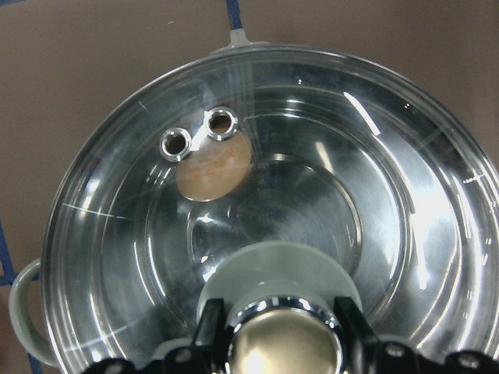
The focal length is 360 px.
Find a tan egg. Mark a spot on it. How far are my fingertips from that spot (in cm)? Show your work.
Where the fingertips would meet: at (278, 320), depth ≈ 16.0 cm
Tan egg: at (214, 171), depth ≈ 24.7 cm
Ahead = object depth − fingertip depth = 24.7 − 16.0 = 8.7 cm
Right of the fingertips ≈ -3.8 cm
Down from the fingertips ≈ -6.9 cm
Straight-line distance = √(ahead² + right² + down²) = √(8.7² + (-3.8)² + (-6.9)²) = 11.7 cm
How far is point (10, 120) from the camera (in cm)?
31.0
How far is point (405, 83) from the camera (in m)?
0.186
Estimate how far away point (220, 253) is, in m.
0.269
